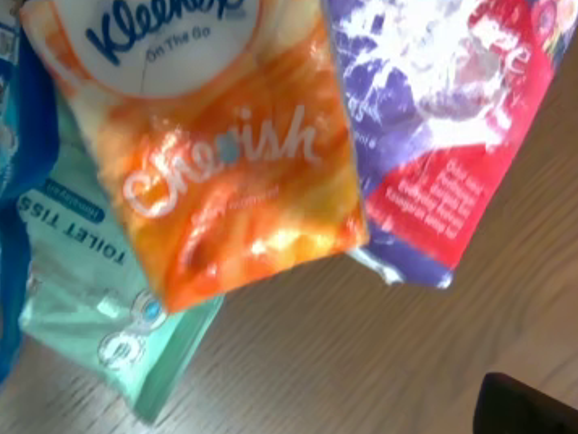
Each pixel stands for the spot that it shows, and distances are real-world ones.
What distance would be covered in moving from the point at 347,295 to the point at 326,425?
0.068 m

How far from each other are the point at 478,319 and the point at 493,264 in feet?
0.103

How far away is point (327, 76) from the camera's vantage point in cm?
11.8

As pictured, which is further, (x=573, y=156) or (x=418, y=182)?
(x=573, y=156)

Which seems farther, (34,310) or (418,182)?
(418,182)

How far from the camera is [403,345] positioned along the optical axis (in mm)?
276

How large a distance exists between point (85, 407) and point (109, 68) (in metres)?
0.140

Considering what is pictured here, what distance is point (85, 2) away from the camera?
10.2cm

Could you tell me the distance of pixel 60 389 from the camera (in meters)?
0.183

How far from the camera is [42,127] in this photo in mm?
119

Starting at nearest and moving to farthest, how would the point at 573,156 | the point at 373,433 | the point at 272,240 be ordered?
1. the point at 272,240
2. the point at 373,433
3. the point at 573,156

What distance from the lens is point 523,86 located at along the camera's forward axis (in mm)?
184

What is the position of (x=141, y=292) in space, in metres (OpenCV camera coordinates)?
(-0.046, 0.024, 0.159)

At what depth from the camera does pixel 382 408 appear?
28.0cm

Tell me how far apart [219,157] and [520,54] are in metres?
0.111

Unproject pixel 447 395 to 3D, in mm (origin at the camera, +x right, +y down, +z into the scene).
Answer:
(86, 99, 305)

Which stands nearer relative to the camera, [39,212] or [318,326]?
[39,212]

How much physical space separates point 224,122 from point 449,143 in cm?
8.5

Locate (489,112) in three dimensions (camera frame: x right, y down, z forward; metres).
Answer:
(0.062, -0.032, 0.179)

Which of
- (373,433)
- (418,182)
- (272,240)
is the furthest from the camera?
(373,433)

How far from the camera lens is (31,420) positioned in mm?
180

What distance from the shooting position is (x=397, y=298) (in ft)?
0.872
